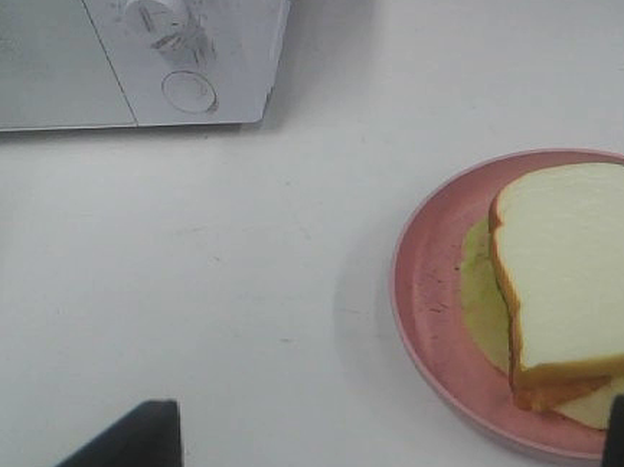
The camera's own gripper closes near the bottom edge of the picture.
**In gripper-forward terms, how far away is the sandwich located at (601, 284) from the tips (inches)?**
About 9.1 inches

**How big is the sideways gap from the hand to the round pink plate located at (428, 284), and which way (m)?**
0.027 metres right

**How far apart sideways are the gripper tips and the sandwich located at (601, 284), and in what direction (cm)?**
11.0 centimetres right

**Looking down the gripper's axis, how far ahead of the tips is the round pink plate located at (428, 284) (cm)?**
About 28.4 centimetres

